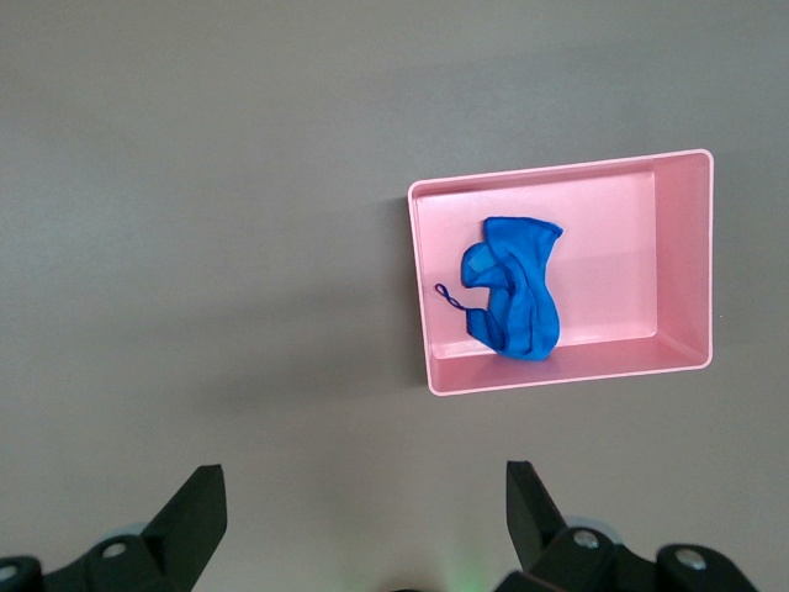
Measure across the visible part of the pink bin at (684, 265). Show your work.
True size ≈ 33.6 cm
Opposite edges: (418, 289), (711, 257)
Size in pixels = √((711 - 418)² + (289 - 257)²) = 295 px
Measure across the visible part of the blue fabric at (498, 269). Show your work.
True size ≈ 16.7 cm
Opposite edges: (497, 352), (500, 218)
Size in pixels = √((500 - 497)² + (352 - 218)²) = 134 px
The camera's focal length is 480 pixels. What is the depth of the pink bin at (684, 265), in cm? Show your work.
Distance from the camera = focal length × true size / size in pixels = 480 × 33.6 / 295 = 54.7 cm
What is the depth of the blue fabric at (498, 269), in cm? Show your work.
Distance from the camera = focal length × true size / size in pixels = 480 × 16.7 / 134 = 59.8 cm
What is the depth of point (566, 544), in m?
0.104
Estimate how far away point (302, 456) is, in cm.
66.8
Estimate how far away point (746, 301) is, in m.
0.615
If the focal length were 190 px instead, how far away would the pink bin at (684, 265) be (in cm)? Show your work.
Distance from the camera = focal length × true size / size in pixels = 190 × 33.6 / 295 = 21.6 cm
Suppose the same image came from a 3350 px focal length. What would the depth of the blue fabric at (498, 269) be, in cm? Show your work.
Distance from the camera = focal length × true size / size in pixels = 3350 × 16.7 / 134 = 417.5 cm
